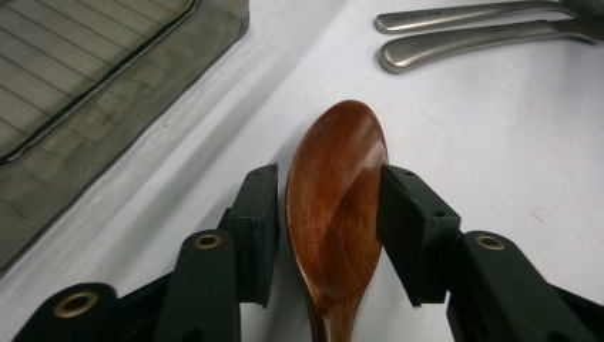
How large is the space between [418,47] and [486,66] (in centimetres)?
3.9

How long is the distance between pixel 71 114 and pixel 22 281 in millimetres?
53

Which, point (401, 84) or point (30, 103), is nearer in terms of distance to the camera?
point (30, 103)

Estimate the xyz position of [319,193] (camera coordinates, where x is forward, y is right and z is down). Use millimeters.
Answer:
(92, 5, 6)

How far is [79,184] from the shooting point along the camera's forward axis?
101 millimetres

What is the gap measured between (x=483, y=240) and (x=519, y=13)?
0.183 meters

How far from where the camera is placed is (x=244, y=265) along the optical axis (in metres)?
0.068

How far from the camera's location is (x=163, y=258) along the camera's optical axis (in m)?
0.100

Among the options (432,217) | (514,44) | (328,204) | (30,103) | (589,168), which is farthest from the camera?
(514,44)

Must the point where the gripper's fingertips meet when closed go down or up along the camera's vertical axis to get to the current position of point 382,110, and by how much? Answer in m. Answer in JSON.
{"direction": "up", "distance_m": 0.035}

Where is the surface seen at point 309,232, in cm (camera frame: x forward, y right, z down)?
(8.6, 0.2, 1.7)

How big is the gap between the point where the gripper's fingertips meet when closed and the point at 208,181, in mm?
44

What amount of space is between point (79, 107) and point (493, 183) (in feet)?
0.495

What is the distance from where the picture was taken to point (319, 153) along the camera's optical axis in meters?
0.097

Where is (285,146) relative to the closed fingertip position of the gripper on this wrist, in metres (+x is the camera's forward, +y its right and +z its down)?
(0.011, -0.016, -0.018)

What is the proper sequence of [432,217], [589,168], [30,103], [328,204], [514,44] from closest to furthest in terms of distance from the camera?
[432,217], [328,204], [30,103], [589,168], [514,44]

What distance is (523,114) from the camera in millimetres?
148

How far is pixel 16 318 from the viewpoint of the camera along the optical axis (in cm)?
8.8

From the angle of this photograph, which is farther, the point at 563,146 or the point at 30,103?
the point at 563,146

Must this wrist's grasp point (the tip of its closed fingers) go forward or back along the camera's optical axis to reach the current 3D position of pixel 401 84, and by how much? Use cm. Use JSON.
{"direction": "forward", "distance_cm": 3.3}

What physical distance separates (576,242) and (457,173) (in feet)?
0.170

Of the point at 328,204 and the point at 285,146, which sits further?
the point at 285,146

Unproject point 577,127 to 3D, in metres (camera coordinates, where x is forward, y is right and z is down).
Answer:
(0.149, 0.134, -0.021)

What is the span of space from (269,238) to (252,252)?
0.011 metres

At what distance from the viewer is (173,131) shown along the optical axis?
12.1 centimetres

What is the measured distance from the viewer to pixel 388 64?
0.481 feet

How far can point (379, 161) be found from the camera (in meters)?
0.106
